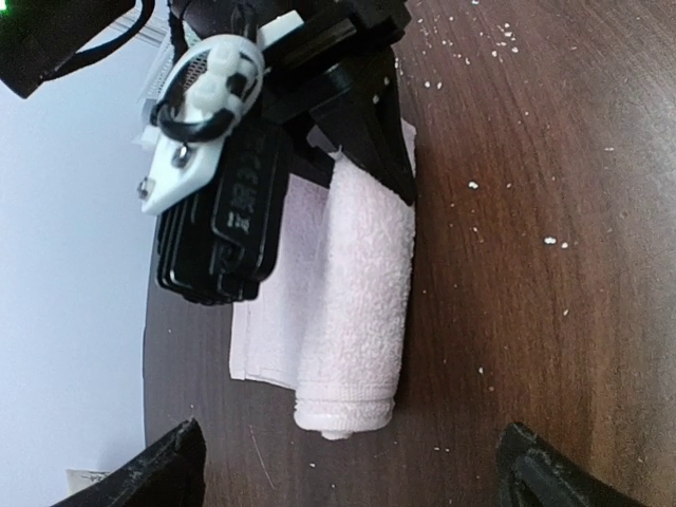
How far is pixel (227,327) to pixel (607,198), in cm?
It's about 30.3 cm.
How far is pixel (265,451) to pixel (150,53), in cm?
It's about 83.3 cm.
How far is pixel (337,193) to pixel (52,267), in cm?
It's about 53.4 cm.
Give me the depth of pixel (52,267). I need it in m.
It's about 0.426 m away.
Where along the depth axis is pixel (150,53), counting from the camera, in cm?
Close to 63.2 cm.
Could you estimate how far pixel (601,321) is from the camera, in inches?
The depth is 4.6 in.
